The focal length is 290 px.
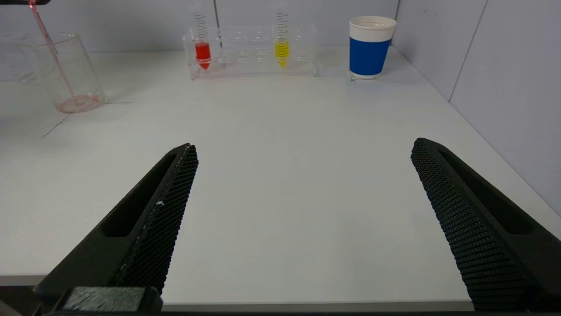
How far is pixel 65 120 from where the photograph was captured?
0.433 meters

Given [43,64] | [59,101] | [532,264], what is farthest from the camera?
[59,101]

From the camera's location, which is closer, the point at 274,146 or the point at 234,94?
the point at 274,146

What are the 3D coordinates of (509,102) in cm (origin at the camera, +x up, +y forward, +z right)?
(6.8, 32.5, 26.0)

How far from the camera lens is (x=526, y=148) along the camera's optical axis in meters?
0.304

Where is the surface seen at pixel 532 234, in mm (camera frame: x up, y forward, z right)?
(-19, 74, 65)

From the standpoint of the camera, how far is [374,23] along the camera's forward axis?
0.503 meters

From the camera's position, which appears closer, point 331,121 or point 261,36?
point 331,121

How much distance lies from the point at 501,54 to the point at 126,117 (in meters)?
0.510

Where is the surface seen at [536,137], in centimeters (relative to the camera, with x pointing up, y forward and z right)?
(2.5, 29.1, 26.1)

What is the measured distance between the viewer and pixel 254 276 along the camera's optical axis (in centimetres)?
22.9

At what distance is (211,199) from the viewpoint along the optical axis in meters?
0.296

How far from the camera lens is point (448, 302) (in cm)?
20.8

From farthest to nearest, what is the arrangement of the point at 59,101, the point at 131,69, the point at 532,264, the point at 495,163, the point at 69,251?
the point at 131,69, the point at 59,101, the point at 495,163, the point at 69,251, the point at 532,264

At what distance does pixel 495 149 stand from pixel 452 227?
0.330 metres

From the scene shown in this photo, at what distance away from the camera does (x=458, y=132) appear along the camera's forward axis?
38.0 cm

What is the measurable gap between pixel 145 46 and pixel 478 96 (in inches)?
27.02

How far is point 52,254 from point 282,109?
1.058 feet

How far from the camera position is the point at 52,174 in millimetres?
334

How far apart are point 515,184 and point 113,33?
79.8cm

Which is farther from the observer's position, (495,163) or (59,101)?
(59,101)

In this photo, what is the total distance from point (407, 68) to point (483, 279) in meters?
0.551

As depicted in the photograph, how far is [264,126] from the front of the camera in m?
0.403
